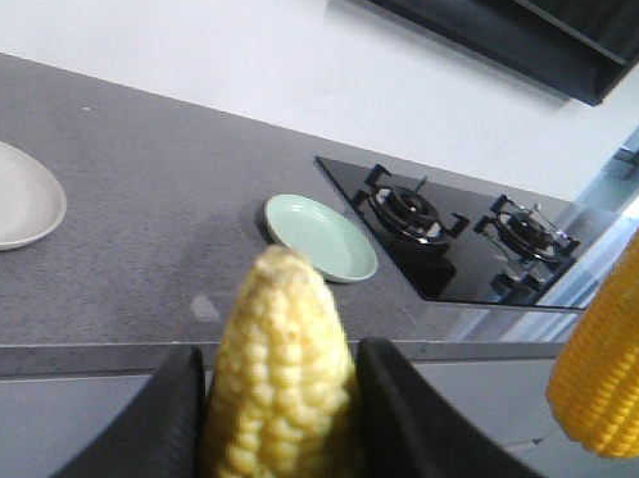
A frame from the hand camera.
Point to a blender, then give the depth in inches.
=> There isn't a blender in this view.
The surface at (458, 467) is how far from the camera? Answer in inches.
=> About 3.2 in.
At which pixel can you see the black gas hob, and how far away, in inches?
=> (460, 235), 52.0 in
